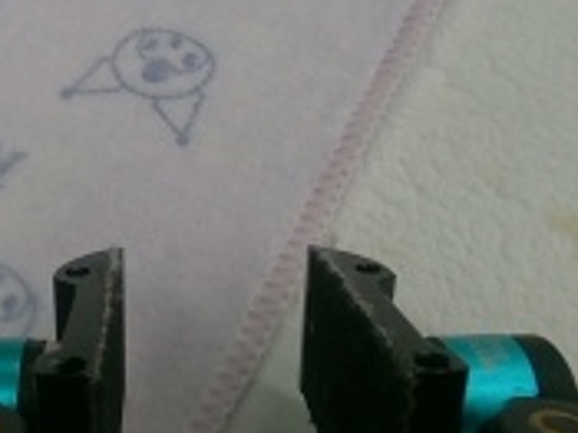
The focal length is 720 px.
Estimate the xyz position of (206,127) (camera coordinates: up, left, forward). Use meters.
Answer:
(0.017, 0.016, 0.140)

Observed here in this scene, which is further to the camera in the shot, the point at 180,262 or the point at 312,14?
the point at 312,14

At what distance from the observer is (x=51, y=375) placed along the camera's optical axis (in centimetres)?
6.5

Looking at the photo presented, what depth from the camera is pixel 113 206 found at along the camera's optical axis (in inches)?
5.10

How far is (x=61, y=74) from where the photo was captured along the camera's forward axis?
0.146m

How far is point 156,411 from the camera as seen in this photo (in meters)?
0.110

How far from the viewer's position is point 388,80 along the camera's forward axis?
14.8 cm

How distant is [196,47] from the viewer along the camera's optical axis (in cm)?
15.1

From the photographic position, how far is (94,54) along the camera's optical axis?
0.488 ft

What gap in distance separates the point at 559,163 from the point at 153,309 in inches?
2.98

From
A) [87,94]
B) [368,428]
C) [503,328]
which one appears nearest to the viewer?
[368,428]

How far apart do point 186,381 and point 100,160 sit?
4.8 cm

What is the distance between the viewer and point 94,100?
0.142m

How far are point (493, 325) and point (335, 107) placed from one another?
0.050m

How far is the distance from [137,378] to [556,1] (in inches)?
4.42

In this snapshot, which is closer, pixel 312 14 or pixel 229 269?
pixel 229 269

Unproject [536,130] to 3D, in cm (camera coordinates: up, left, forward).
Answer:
(1.5, -4.3, 14.3)

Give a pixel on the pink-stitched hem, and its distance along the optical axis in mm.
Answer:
[269,335], 118 mm
